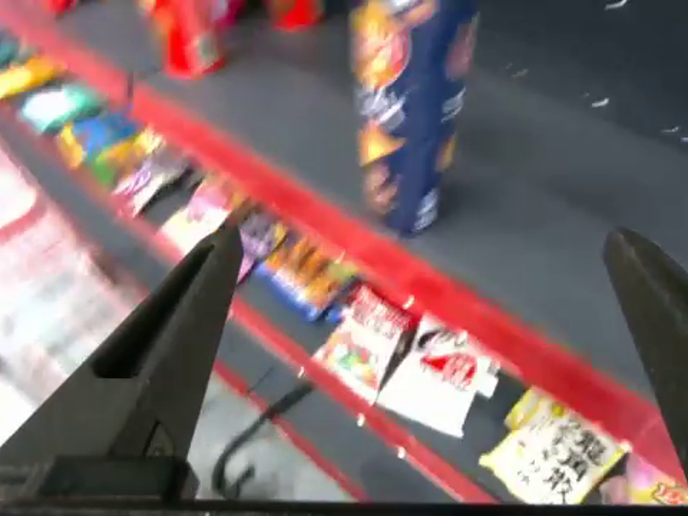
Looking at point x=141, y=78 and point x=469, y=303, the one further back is point x=141, y=78.
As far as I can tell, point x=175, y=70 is 22.4 in from the camera.
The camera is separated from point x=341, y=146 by 19.0 in.
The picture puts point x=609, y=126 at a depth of 19.2 in.
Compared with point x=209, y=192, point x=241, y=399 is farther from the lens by 11.0 in.
